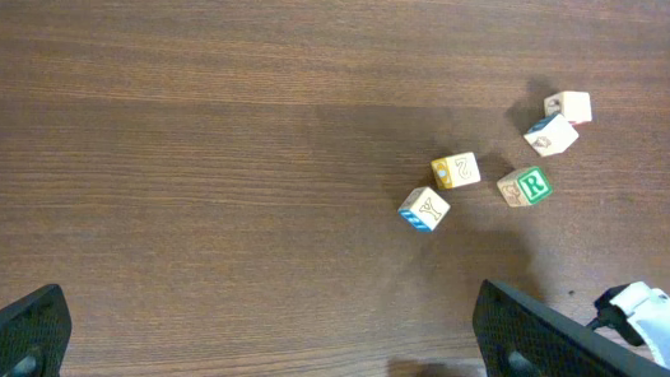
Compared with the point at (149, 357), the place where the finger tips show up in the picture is higher.
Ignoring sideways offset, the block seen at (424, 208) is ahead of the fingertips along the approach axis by 0.264 meters.
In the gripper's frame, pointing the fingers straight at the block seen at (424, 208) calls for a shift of 0.144 meters right and 0.144 meters down.
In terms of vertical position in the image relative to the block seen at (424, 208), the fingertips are further down.
